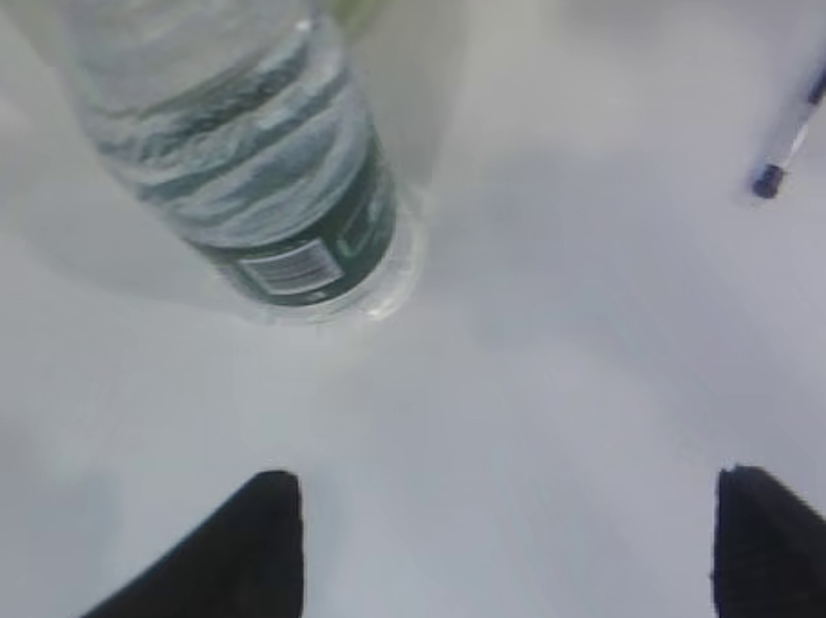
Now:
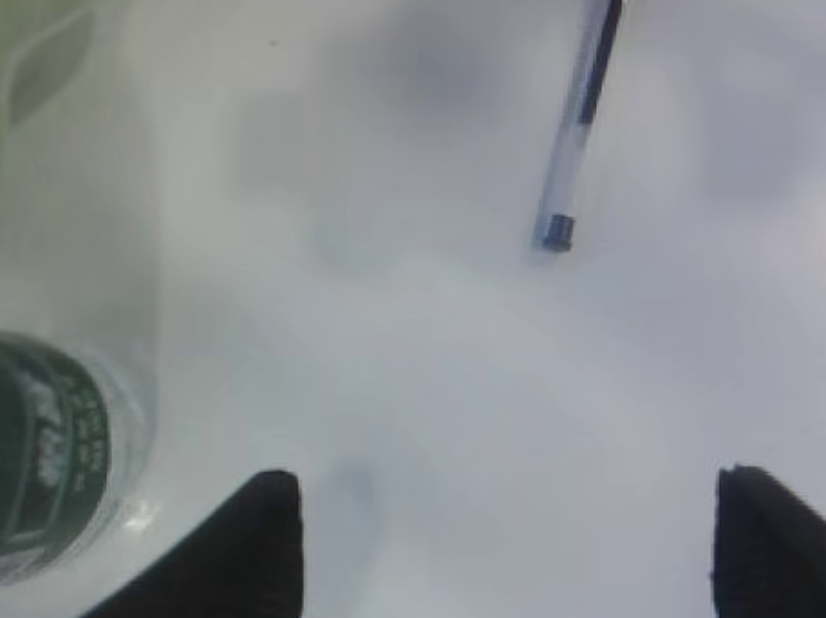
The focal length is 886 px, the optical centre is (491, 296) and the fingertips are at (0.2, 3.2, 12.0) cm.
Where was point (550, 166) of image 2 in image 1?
[775, 128]
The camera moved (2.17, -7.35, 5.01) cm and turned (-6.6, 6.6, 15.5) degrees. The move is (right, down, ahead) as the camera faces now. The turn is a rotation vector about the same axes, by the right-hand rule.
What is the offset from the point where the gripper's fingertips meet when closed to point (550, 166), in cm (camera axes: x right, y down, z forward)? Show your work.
Same point in image 1: (775, 128)
Lens distortion: small
Corrected for the turn = (775, 128) rotated by (6.6, -6.6, -15.5) degrees = (606, -31)
Shift in y = -31 - 166 = -197 px
Pixels from centre = -31 - 296 = -327 px
Depth = (focal length * move down - pixels from centre * move ahead) / shift = (886 * (-7.35) - (-327) * 5.01) / (-197) = (-6512.1 - (-1638.27)) / (-197) = -4873.83 / (-197) = 24.7 cm
Right of the camera = (x - centre x) * depth / focal length = (550 - 491) * 24.7 / 886 = 1.6 cm
Down from the camera = (y - centre y) * depth / focal length = (166 - 296) * 24.7 / 886 = -3.6 cm
Offset = (right, down, depth) - fingertips = (1.6, -3.6, 24.7) - (0.2, 3.2, 12.0) = (1.4, -6.8, 12.7) cm
Would closing now pinch that exact spot? no
